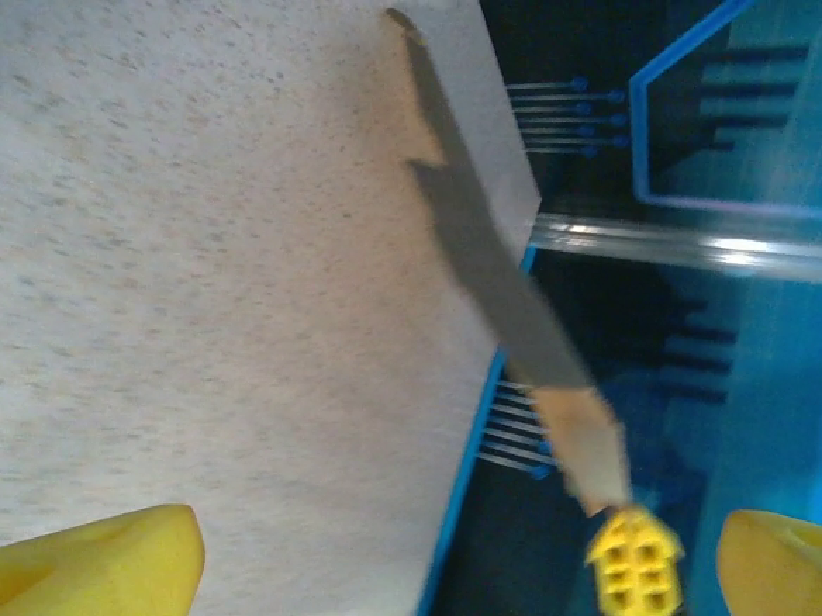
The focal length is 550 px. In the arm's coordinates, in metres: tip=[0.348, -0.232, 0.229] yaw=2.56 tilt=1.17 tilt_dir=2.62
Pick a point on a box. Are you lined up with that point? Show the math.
Box: at (584, 436)
Spot straight below the gripper: left of the picture
Error right in the picture ≈ 0.152 m
Error up in the picture ≈ -0.075 m
Picture right, in the arm's axes = (cos(yaw), sin(yaw)) = (cos(2.56), sin(2.56)) = (-0.836, 0.549)
Picture up, in the arm's axes = (-sin(yaw), cos(yaw)) = (-0.549, -0.836)
Move = error right * picture right + error up * picture up = 0.152 * (-0.836, 0.549) + (-0.075) * (-0.549, -0.836) = (-0.086, 0.146) m
Target = tip + move = (0.348, -0.232) + (-0.086, 0.146) = (0.262, -0.086) m
Distance to move = sqrt((-0.086)^2 + 0.146^2) = 0.169 m
Lined up (within 0.02 m)? 0.169 >= 0.02, so no
